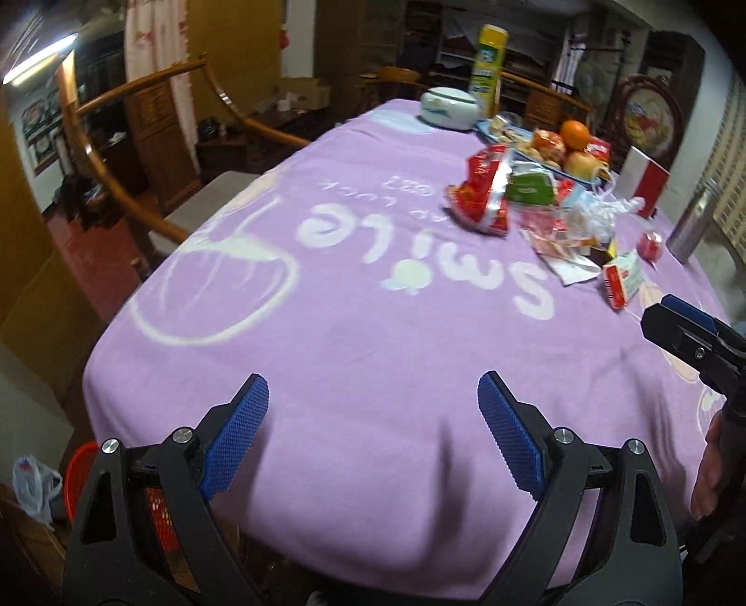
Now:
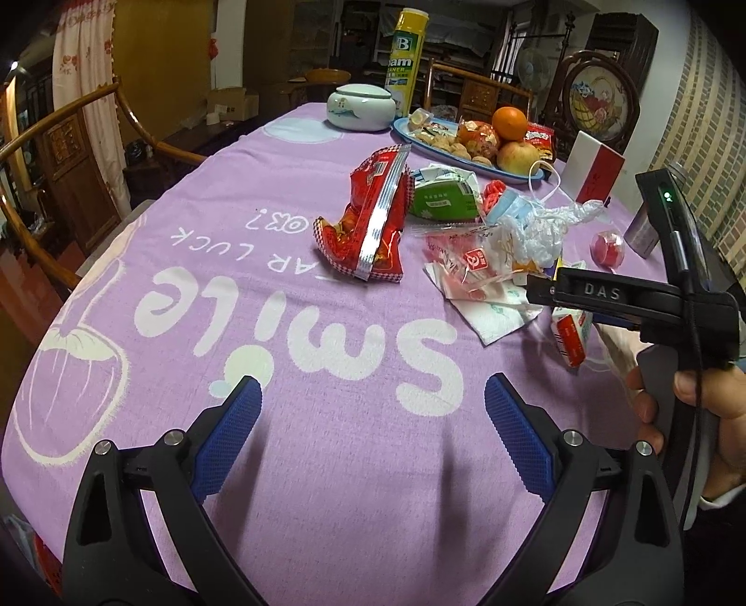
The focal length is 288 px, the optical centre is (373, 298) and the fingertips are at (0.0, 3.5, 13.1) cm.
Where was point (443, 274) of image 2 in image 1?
[533, 237]
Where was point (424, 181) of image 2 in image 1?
[518, 171]
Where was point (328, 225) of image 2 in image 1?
[458, 191]
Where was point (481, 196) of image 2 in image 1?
[556, 189]
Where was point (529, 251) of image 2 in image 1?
[592, 228]
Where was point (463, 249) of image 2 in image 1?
[545, 223]
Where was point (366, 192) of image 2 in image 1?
[483, 173]
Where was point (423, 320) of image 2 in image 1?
[524, 263]
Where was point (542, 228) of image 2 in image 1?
[601, 213]
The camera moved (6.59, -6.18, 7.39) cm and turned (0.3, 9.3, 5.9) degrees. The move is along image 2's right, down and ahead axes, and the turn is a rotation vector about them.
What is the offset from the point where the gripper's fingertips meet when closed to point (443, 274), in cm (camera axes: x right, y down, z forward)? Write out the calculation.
In image 1: (533, 237)
Lens distortion: too large to triangulate
Estimated depth ~ 23.0 cm
Right of the camera = (x - centre x) * depth / focal length = (443 - 373) * 23.0 / 288 = 5.6 cm
Down from the camera = (y - centre y) * depth / focal length = (274 - 298) * 23.0 / 288 = -1.9 cm
From the fingertips = (right, down, depth) - fingertips = (5.6, -1.9, 23.0) - (0.0, 3.5, 13.1) = (5.6, -5.4, 9.9) cm
Between the fingers? no
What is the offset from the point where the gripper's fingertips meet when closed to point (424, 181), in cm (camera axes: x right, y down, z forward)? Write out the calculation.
In image 1: (518, 171)
Lens distortion: too large to triangulate
Estimated depth ~ 25.5 cm
Right of the camera ~ 4.8 cm
Down from the camera ~ -11.2 cm
From the fingertips = (right, down, depth) - fingertips = (4.8, -11.2, 25.5) - (0.0, 3.5, 13.1) = (4.8, -14.7, 12.4) cm
Between the fingers? no
